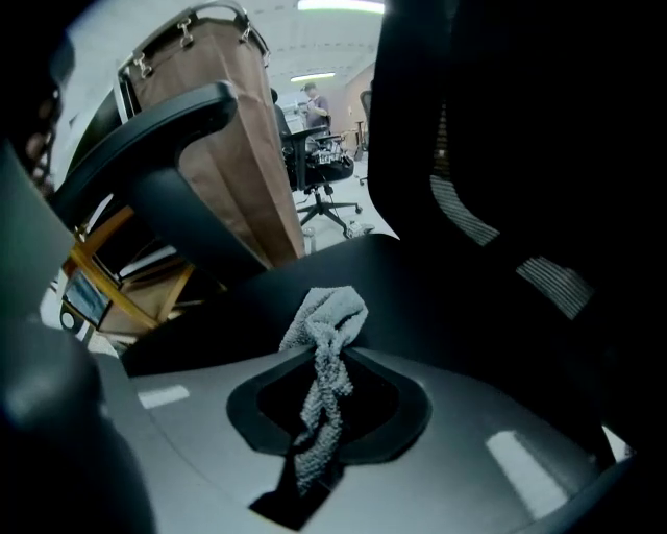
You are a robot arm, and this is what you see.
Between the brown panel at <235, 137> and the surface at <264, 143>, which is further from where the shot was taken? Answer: surface at <264, 143>
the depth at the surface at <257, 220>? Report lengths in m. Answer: 0.45
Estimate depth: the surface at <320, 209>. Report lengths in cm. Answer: 127
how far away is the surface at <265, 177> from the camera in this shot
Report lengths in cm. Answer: 36
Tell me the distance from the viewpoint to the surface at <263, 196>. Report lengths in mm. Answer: 393
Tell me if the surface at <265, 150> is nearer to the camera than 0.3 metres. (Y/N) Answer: N.
